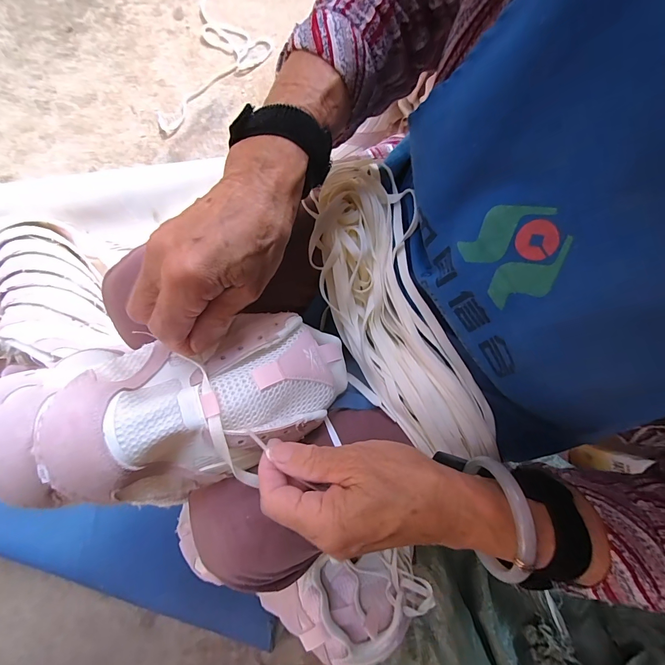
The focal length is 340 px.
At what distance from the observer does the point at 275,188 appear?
19.9 centimetres

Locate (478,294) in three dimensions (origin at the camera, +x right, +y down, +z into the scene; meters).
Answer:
(0.106, -0.028, 0.249)

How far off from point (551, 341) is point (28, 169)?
1.087m

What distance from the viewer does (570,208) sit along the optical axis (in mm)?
196

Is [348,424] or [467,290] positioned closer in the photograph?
[467,290]

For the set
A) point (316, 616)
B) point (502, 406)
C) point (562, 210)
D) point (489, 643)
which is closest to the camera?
point (562, 210)

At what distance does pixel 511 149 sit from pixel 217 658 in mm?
905

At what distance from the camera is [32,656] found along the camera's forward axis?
633 millimetres

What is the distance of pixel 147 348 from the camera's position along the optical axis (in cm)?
24.9

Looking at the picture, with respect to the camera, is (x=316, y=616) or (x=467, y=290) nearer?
(x=467, y=290)

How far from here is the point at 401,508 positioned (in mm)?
180

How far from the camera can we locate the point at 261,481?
209mm

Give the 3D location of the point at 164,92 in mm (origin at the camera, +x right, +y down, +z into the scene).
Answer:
(-406, -580, 824)

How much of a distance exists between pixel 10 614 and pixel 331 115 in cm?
101.5

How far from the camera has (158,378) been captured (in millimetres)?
231

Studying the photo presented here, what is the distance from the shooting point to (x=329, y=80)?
0.210 metres

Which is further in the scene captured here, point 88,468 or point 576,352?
point 576,352

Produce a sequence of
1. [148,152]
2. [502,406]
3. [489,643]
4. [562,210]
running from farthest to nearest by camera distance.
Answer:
1. [148,152]
2. [489,643]
3. [502,406]
4. [562,210]

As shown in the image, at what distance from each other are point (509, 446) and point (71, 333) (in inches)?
25.24

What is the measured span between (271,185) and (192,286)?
0.074 meters

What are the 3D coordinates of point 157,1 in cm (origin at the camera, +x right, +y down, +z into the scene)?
(-45.5, -86.0, 88.7)

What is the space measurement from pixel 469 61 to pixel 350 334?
0.215 meters

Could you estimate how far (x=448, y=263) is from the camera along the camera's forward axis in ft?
0.858
